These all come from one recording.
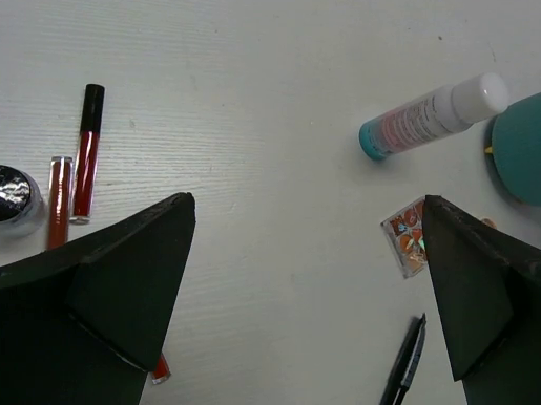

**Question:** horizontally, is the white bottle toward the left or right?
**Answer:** Right.

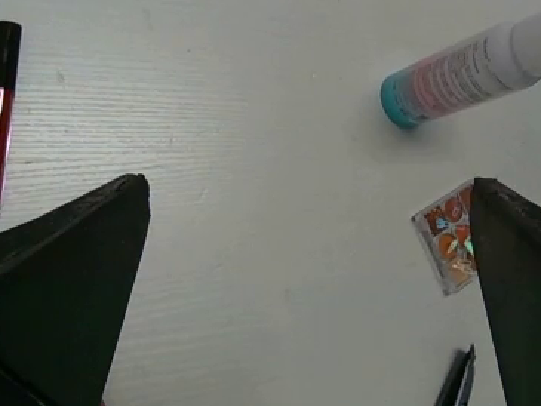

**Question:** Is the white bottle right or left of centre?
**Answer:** Right.

